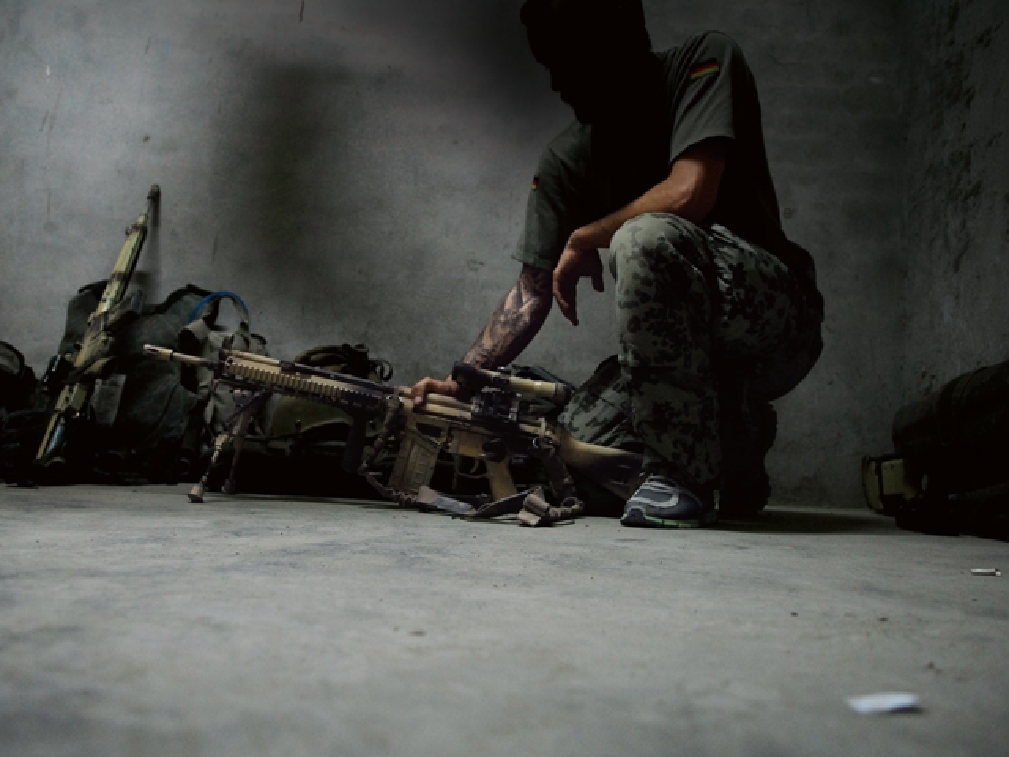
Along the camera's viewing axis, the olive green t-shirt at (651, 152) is 2.1 m out.
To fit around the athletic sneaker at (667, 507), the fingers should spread 0.1 m.
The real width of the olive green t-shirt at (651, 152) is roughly 0.5 m.
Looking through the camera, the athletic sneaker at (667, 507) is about 1.8 m away.
